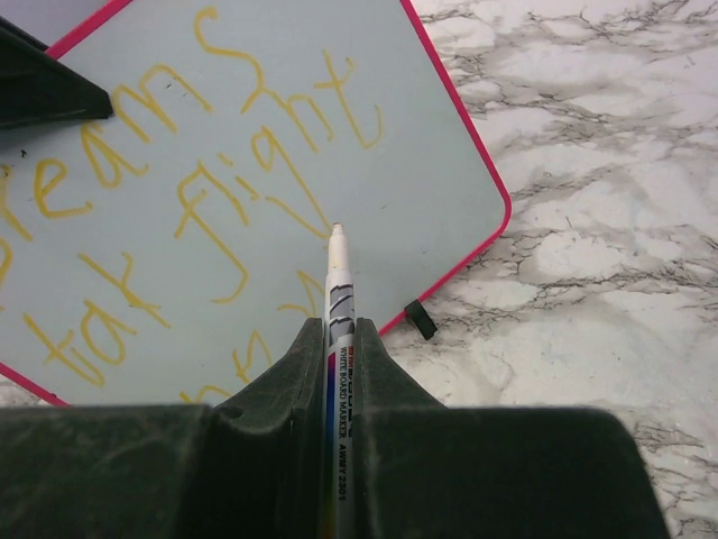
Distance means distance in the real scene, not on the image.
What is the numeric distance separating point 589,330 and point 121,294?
0.333 meters

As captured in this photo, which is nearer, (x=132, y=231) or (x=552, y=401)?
(x=132, y=231)

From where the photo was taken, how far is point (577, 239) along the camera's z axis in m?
0.366

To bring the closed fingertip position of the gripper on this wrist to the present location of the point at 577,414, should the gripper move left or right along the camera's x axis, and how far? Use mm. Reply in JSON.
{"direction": "right", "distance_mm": 23}

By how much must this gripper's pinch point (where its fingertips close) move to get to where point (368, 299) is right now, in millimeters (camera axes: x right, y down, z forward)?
(11, 1, 192)

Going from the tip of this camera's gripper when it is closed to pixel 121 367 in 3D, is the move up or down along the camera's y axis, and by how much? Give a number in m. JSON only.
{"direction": "down", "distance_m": 0.044}

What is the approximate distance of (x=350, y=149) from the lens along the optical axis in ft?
0.982

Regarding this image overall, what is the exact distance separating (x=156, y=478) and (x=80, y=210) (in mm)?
275

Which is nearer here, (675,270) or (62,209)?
(62,209)

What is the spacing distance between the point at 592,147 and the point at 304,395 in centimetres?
40.3

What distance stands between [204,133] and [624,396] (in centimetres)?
33.4

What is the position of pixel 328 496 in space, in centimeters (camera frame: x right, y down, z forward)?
(-0.7, 4.9, 9.6)

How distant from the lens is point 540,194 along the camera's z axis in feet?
1.288

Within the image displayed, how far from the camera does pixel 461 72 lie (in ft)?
1.566

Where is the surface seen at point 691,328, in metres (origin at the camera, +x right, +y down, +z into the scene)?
(0.239, 0.041, 0.316)

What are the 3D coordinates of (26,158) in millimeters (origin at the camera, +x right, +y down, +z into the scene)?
(-184, -62, 238)

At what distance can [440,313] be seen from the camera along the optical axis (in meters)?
0.375

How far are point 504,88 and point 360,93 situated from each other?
0.232m

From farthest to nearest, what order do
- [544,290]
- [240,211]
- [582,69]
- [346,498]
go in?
[582,69] > [544,290] > [240,211] > [346,498]

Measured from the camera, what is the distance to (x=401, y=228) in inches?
12.99

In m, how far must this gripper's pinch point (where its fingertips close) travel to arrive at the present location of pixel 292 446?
0.081

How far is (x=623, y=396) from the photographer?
1.021 feet

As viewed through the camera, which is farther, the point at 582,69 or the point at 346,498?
the point at 582,69

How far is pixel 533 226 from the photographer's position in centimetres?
38.2

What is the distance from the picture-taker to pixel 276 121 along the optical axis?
0.278 metres

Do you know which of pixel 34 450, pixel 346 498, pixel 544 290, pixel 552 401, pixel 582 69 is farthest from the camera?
pixel 582 69
